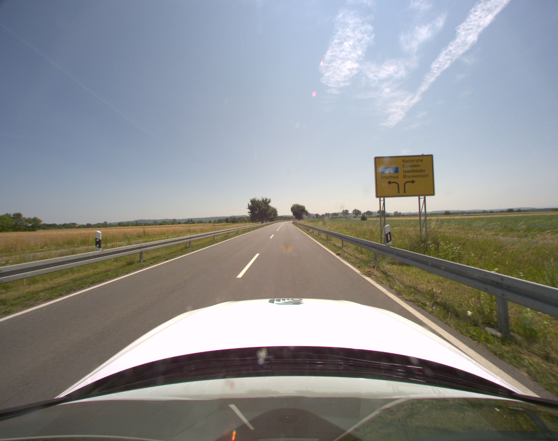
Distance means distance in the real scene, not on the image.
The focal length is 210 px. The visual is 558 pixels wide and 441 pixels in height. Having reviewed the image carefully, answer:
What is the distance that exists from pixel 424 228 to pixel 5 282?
65.8 feet

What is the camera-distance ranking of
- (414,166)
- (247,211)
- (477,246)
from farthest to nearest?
(247,211) > (414,166) > (477,246)

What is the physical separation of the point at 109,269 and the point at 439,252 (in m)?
10.6

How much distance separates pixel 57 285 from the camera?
504cm

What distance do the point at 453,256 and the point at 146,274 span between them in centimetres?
902

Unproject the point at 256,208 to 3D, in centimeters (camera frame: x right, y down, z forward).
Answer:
(-910, -361, 7107)

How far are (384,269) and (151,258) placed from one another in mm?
8765

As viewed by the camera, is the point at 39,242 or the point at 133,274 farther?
the point at 39,242

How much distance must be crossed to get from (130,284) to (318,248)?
790 centimetres

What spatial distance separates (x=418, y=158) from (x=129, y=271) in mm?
11630

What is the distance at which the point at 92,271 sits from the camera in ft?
22.7

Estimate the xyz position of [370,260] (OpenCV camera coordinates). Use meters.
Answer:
(3.01, 1.41, 7.14)

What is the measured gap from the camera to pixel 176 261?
8079 millimetres

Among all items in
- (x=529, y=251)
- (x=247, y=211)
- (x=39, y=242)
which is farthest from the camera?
(x=247, y=211)

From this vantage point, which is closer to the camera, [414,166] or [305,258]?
[305,258]

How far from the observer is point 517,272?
4.60 m

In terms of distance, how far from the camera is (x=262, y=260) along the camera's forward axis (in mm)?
7887

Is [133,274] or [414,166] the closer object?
[133,274]

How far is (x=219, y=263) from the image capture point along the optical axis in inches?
294

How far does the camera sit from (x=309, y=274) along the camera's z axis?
586 cm

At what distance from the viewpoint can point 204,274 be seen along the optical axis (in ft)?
19.6

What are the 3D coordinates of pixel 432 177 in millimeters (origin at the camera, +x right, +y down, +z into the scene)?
(6364, -1755, 8862)

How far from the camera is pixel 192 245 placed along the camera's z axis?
40.4 feet
